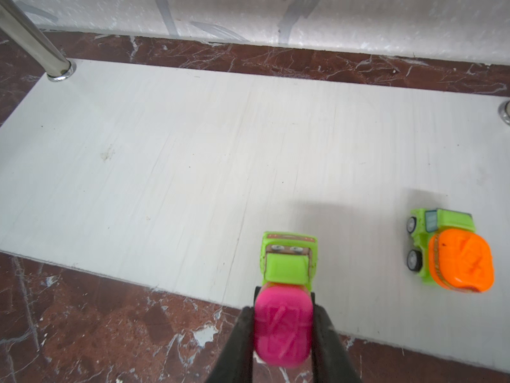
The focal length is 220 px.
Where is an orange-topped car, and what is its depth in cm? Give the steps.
Position in the image: (450, 259)
Edge pixels: (450, 210), (450, 289)
Size in pixels = 289 − 210 = 79 px
Physical size ≈ 4.2 cm
Depth = focal length × physical size / size in pixels = 220 × 4.2 / 79 = 11.7 cm
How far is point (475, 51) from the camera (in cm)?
31.6
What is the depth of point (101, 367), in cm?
18.9
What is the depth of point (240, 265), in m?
0.151
